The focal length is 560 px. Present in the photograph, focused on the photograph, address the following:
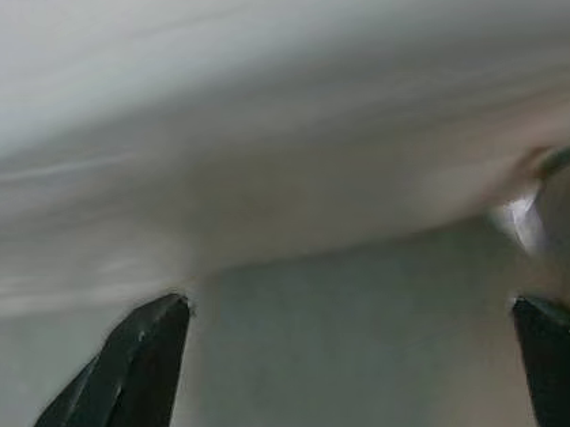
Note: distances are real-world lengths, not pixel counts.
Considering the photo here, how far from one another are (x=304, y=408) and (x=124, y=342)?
0.472 meters

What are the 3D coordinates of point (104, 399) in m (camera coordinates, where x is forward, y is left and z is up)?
(0.076, 0.024, -0.025)

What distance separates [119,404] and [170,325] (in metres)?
0.025

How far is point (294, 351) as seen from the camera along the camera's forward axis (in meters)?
0.532

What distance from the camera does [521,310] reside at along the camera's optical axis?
0.108m

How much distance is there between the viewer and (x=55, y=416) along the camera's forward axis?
7.4 centimetres

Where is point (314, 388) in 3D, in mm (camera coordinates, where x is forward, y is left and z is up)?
(525, -29, -166)

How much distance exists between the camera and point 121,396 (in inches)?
3.05

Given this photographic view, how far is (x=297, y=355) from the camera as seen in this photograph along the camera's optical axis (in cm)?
53.1

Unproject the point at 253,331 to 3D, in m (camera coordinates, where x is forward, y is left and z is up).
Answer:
(0.542, 0.030, -0.115)

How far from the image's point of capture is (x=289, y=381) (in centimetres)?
53.1

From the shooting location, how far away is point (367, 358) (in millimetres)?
514

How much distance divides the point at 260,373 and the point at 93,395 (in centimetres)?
47.9

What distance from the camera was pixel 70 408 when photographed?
0.245ft

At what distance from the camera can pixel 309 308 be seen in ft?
1.737
